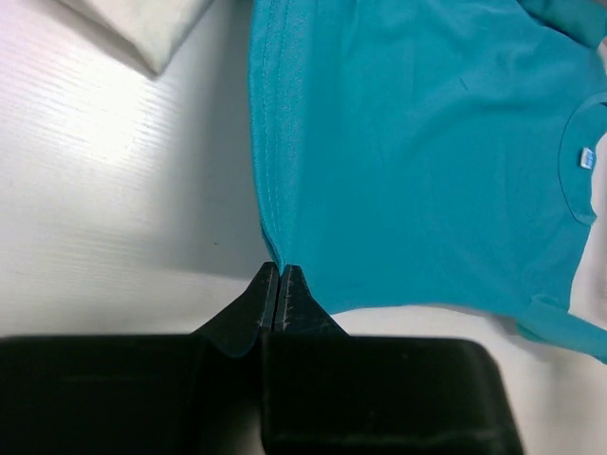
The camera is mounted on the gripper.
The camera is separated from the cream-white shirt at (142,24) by 21.0 cm.
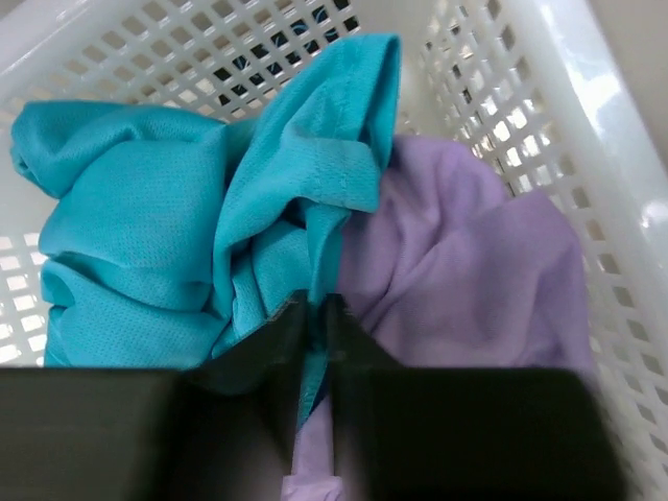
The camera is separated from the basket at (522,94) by 12.1 cm.
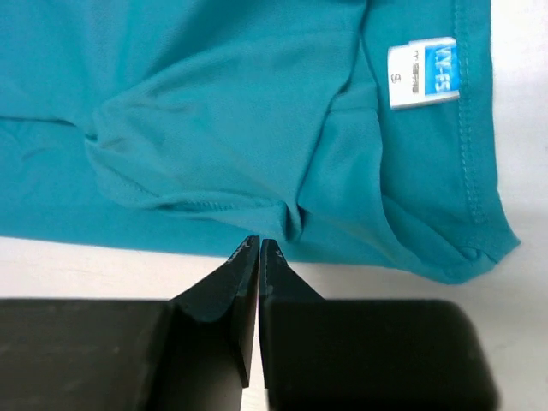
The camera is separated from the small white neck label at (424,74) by 14.3 cm.
